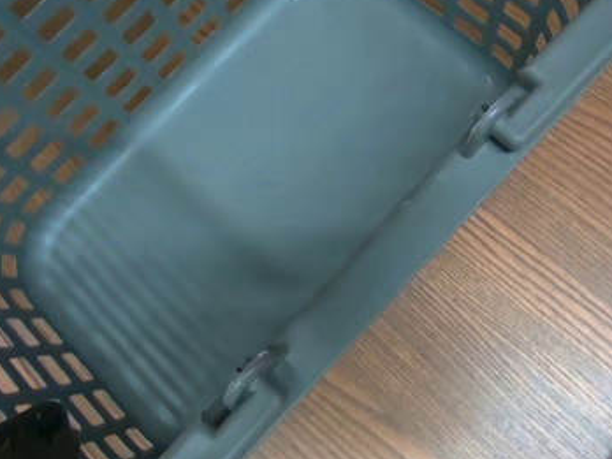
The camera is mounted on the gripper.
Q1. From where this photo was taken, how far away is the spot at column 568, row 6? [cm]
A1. 31.9

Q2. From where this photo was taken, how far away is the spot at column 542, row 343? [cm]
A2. 39.0

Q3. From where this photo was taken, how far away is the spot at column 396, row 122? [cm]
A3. 42.9

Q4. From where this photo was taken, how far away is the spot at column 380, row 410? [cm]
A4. 40.5

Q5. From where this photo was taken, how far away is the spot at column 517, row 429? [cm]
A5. 38.2

